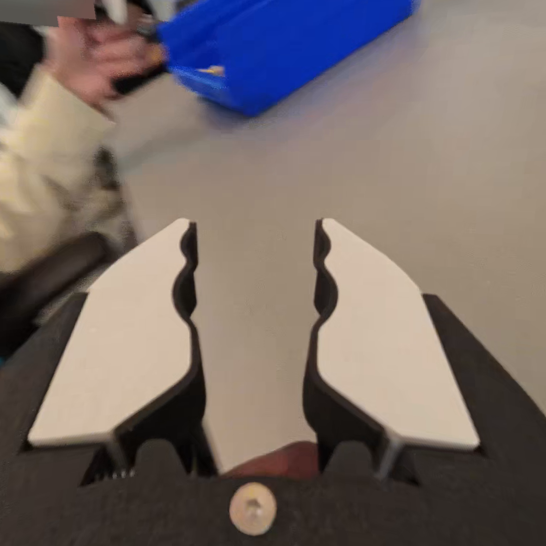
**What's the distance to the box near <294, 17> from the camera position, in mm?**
383 millimeters

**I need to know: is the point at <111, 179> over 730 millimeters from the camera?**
no

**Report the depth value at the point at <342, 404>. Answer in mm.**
69 millimeters

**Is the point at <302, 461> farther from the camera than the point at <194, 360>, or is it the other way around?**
the point at <302, 461>

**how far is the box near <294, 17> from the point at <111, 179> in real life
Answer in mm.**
298 millimeters

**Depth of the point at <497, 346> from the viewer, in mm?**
180 millimeters

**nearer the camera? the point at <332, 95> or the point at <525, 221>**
the point at <525, 221>

